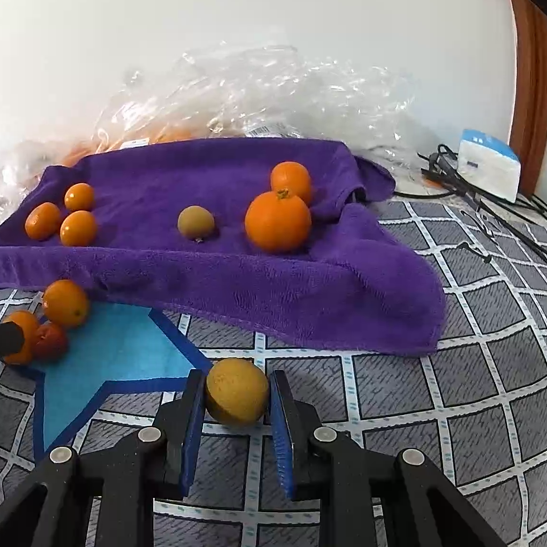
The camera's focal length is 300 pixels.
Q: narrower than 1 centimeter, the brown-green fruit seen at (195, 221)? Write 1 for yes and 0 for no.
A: 0
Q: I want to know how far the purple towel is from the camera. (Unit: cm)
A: Approx. 12.4 centimeters
